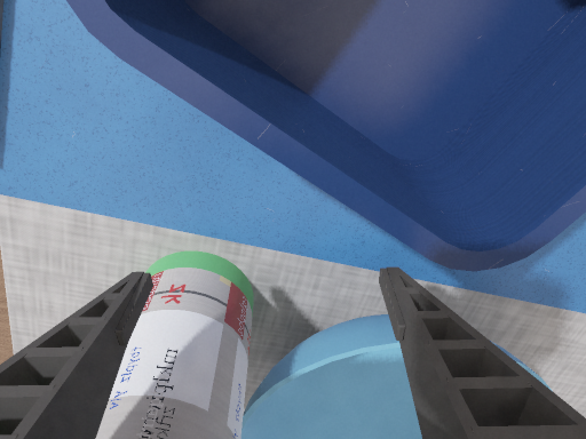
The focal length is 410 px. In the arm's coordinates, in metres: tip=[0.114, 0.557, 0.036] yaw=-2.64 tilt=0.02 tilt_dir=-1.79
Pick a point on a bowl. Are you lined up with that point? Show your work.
Bowl: pixel (339, 388)
Where the gripper would land: (271, 186)
Error right in the image ≈ 0.038 m
Error up in the image ≈ -0.144 m
Image right, in the arm's axes = (cos(yaw), sin(yaw)) = (cos(-2.64), sin(-2.64)) = (-0.877, -0.481)
Image up, in the arm's axes = (-sin(yaw), cos(yaw)) = (0.481, -0.877)
Move = error right × image right + error up × image up = 0.038 × (-0.877, -0.481) + (-0.144) × (0.481, -0.877) = (-0.103, 0.108) m
New position = tip + move = (0.114, 0.557) + (-0.103, 0.108) = (0.011, 0.665) m
Length of the move = √((-0.103)² + 0.108²) = 0.149 m
Lined up (within 0.02 m)? 0.149 ≥ 0.02, so no
